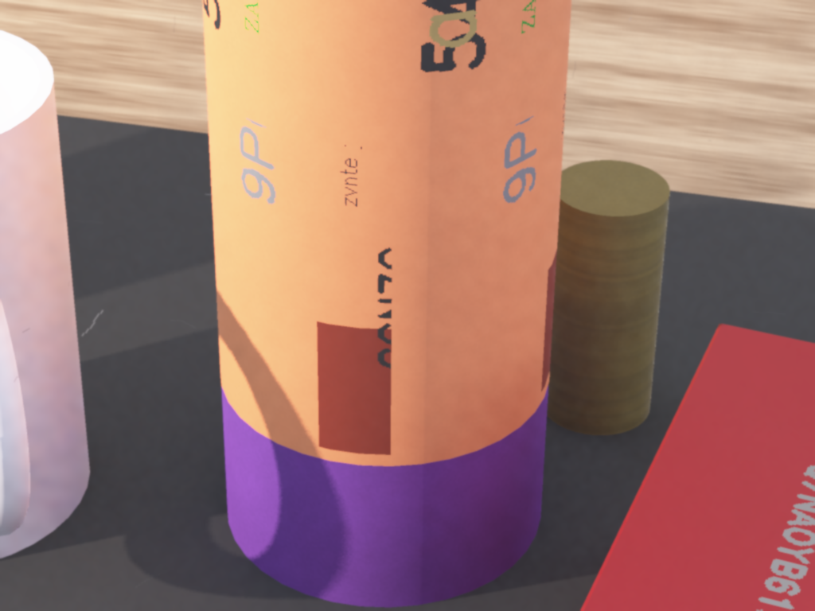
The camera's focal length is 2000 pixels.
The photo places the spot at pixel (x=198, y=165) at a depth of 24.8 inches.
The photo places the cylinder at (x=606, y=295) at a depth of 19.2 inches.
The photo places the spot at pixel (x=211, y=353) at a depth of 21.2 inches.
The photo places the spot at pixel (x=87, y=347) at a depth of 21.3 inches.
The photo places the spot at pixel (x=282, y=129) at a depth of 15.5 inches.
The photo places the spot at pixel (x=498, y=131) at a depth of 15.6 inches.
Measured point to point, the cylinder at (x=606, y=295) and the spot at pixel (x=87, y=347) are 5.8 inches apart.
